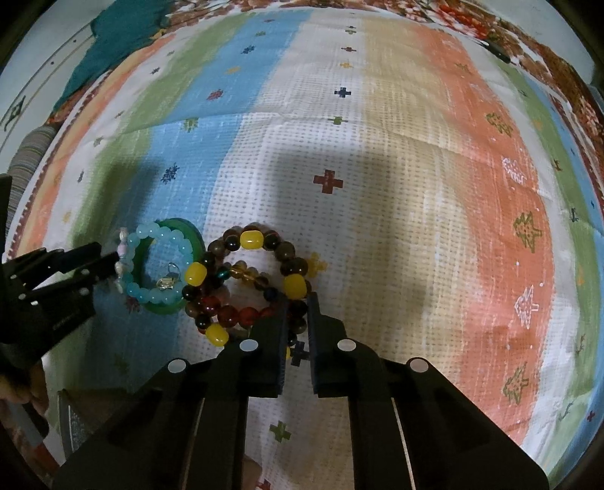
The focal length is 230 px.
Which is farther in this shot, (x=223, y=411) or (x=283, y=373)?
(x=283, y=373)

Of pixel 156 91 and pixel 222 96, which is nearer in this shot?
pixel 222 96

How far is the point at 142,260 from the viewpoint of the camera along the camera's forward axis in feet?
0.521

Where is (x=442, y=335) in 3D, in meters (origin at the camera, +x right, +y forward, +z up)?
(0.092, 0.123, -0.058)

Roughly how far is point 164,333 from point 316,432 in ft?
0.411

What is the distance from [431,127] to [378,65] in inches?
4.54

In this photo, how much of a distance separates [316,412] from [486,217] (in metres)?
0.187

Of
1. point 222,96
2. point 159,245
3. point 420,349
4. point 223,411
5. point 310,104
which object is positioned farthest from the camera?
point 222,96

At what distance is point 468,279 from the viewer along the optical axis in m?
0.130

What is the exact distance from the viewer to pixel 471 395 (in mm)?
106

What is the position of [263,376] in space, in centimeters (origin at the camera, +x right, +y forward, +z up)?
(-1.2, 6.7, -4.2)

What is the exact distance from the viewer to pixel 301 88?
193 millimetres

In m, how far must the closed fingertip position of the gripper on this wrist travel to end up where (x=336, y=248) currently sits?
0.044

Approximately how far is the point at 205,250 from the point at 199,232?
1.5cm

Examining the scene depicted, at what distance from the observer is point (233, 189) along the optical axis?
0.534ft

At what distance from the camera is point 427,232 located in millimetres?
141

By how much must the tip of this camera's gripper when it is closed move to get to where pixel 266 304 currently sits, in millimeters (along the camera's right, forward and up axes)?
(-23, 10, 1)

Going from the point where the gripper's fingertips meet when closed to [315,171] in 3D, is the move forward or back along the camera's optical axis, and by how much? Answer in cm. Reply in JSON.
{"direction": "forward", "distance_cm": 3.0}

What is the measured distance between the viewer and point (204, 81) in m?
0.221

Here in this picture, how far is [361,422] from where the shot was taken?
0.045m

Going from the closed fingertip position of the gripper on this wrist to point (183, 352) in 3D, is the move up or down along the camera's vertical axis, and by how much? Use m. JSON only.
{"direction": "down", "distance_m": 0.038}

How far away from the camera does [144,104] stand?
0.226 meters

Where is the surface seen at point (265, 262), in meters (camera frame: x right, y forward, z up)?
(-0.023, 0.146, -0.010)

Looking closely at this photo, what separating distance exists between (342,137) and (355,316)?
13.1cm

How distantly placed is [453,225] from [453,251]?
20 millimetres

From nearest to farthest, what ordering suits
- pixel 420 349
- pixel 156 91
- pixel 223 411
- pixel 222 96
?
1. pixel 223 411
2. pixel 420 349
3. pixel 222 96
4. pixel 156 91

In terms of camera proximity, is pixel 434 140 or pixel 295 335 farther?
pixel 434 140
